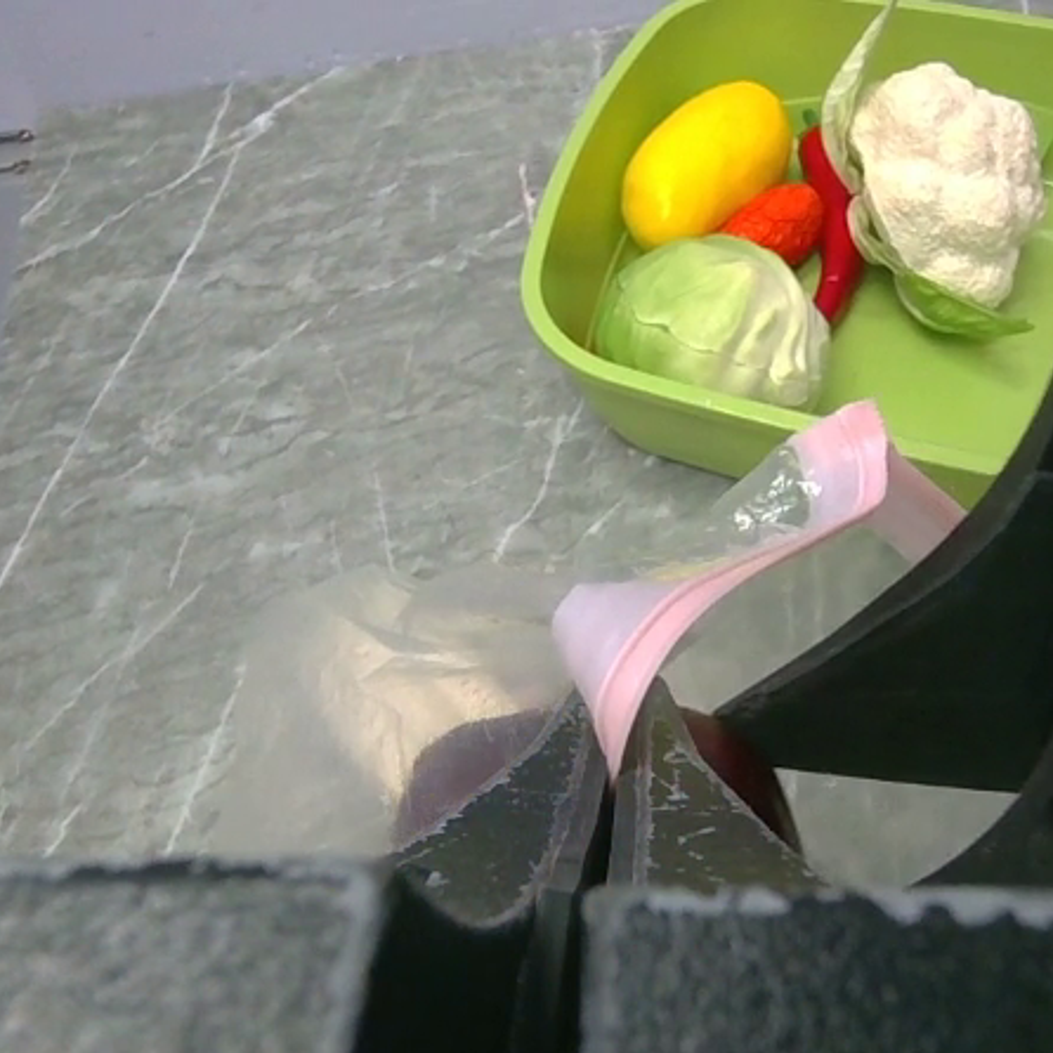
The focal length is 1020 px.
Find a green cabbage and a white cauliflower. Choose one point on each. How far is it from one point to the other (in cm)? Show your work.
Green cabbage: pixel (714, 324), depth ~ 39.6 cm
White cauliflower: pixel (943, 140), depth ~ 43.7 cm
Offset in the image plane ~ 13.5 cm
Depth offset = 43.7 - 39.6 = 4.1 cm
Distance = sqrt(offset in the image plane**2 + depth offset**2) = sqrt(13.5**2 + 4.1**2) = 14.1 cm
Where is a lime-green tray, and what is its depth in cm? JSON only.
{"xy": [957, 390], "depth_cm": 48.7}
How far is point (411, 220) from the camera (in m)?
0.555
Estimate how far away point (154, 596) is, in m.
0.443
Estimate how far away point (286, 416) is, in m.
0.491
